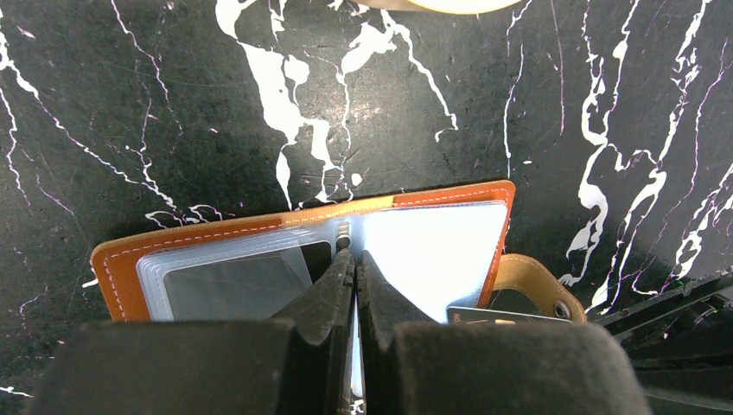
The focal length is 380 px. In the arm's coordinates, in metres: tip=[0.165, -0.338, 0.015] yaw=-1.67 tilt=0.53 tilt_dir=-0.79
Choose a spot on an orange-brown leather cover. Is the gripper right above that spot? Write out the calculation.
Orange-brown leather cover: pixel (115, 255)
Spot straight below the gripper: (351, 252)
Gap right in the picture ~ -0.080 m
Gap up in the picture ~ 0.017 m
Picture right, in the arm's axes = (cos(yaw), sin(yaw)) = (cos(-1.67), sin(-1.67)) = (-0.099, -0.995)
Picture up, in the arm's axes = (-sin(yaw), cos(yaw)) = (0.995, -0.099)
Move = gap right * picture right + gap up * picture up = -0.080 * (-0.099, -0.995) + 0.017 * (0.995, -0.099) = (0.025, 0.078) m
Goal = tip + move = (0.165, -0.338) + (0.025, 0.078) = (0.190, -0.260) m
Distance to move = sqrt(0.025**2 + 0.078**2) = 0.082 m
Lined up (within 0.02 m)? 0.082 >= 0.02, so no
